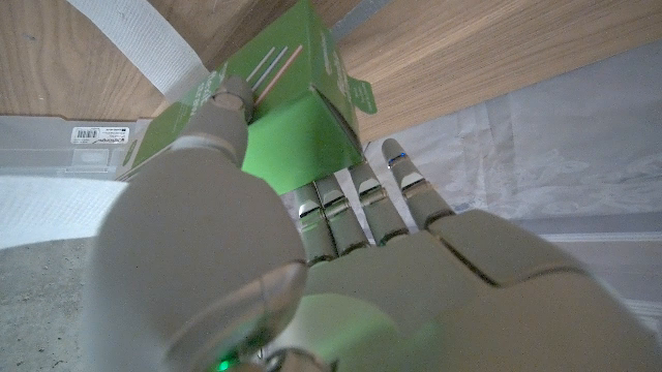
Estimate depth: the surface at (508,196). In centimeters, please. 32.7 centimetres
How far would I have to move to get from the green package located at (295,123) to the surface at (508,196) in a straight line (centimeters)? 35.4 centimetres
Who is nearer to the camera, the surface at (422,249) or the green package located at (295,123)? the surface at (422,249)
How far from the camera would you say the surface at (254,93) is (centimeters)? 11.5 centimetres
